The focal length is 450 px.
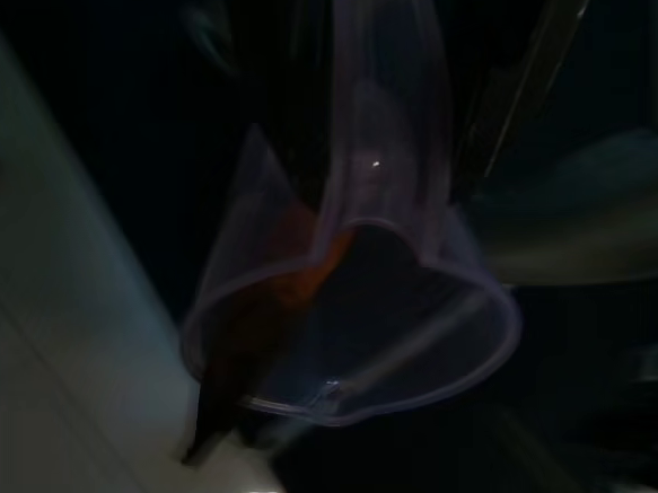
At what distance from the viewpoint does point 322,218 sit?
8.7 centimetres

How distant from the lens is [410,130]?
3.44 inches

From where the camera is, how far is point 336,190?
8.3cm

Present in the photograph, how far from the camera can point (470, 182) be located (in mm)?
85

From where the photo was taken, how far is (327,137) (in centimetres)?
7.6

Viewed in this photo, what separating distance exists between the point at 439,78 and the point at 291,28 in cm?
3.6

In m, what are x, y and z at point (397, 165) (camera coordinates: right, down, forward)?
(0.013, -0.016, 0.086)

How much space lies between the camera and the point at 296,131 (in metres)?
0.07

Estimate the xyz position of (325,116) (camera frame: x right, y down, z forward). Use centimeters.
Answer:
(0.0, -2.1, 7.3)

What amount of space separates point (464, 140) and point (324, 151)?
25mm

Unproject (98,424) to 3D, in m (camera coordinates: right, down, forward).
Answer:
(-0.428, 0.332, 0.829)

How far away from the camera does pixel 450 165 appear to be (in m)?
0.09

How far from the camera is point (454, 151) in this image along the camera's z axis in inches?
3.26

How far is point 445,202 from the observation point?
8.6 centimetres
